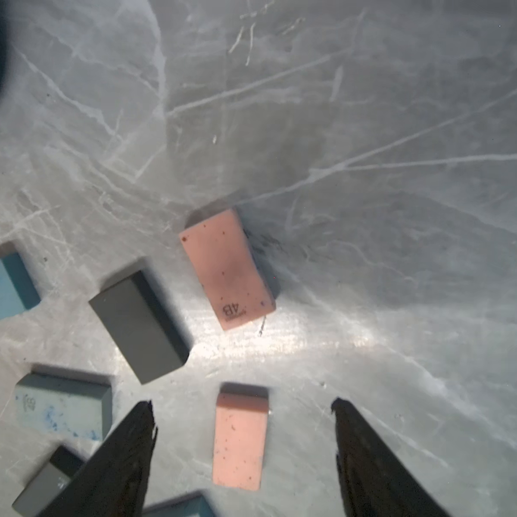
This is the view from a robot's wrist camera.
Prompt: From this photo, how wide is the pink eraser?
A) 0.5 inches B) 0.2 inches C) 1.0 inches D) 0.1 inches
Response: C

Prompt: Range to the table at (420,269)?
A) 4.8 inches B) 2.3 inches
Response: A

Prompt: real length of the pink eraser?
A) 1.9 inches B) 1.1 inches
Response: A

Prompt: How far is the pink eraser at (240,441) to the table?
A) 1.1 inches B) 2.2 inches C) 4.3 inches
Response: C

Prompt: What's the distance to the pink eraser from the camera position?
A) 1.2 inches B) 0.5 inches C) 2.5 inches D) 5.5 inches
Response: D

